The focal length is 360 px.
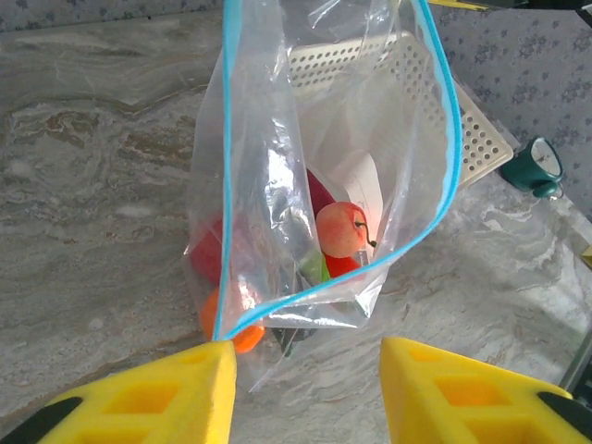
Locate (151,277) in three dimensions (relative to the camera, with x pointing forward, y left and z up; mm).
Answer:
(345, 142, -53)

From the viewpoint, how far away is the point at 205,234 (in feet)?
1.239

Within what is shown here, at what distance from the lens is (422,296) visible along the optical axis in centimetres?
44.8

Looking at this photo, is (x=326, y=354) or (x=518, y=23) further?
(x=518, y=23)

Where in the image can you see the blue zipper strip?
(450, 139)

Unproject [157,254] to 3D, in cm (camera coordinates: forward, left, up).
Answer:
(35.7, 14.1, -3.2)

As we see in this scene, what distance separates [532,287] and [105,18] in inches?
27.79

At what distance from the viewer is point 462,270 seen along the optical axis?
1.613ft

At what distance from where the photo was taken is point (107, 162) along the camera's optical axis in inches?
14.98

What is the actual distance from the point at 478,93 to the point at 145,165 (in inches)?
28.21

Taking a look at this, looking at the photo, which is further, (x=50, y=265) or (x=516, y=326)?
(x=516, y=326)

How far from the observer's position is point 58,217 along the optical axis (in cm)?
33.9

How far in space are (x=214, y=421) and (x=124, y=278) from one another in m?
0.299

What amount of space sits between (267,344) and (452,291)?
10.11 inches

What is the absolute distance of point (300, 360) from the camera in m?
0.360

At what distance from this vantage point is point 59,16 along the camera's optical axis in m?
0.447

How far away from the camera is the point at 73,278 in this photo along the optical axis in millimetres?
321

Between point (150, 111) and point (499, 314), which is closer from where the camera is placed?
point (150, 111)
